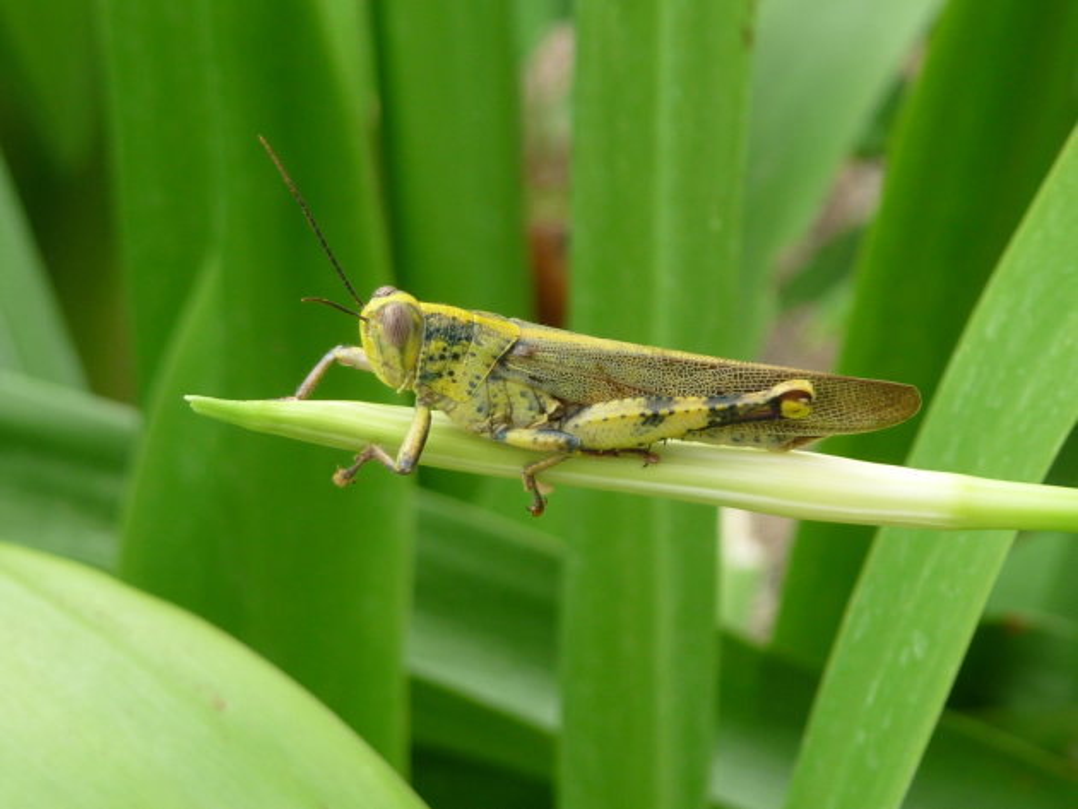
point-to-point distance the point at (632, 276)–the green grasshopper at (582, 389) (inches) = 0.9
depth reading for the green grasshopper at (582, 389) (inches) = 7.7
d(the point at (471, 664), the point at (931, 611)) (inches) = 2.8
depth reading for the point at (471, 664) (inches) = 7.9
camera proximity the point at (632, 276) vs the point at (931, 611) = point at (931, 611)
